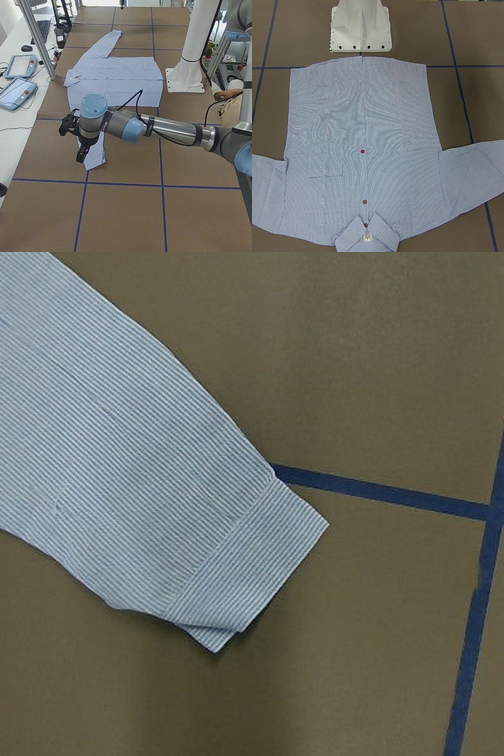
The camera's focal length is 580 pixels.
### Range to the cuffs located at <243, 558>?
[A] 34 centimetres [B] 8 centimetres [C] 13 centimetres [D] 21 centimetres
[A] 34 centimetres

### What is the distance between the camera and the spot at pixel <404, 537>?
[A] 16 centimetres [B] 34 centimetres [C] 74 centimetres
[B] 34 centimetres

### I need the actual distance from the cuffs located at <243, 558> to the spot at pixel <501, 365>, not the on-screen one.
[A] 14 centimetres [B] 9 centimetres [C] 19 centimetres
[C] 19 centimetres

